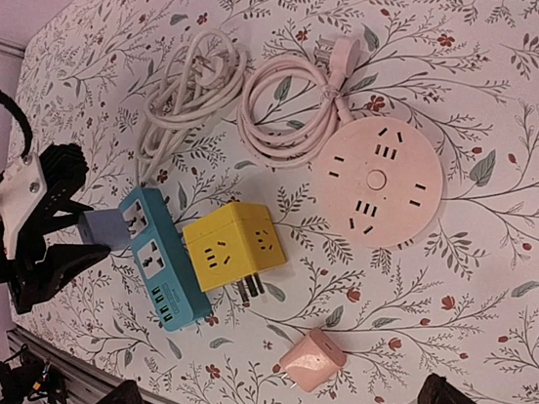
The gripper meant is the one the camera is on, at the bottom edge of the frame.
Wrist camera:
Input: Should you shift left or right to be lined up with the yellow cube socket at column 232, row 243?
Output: left
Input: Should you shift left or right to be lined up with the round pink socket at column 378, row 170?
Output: right
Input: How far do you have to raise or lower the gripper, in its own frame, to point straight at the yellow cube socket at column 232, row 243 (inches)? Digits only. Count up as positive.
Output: -1.2
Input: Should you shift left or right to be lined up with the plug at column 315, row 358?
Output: right
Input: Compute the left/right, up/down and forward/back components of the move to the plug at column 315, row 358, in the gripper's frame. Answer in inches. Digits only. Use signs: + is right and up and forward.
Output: (1.2, -4.7, 5.2)
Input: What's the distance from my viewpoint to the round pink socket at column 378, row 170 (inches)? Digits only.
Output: 9.4
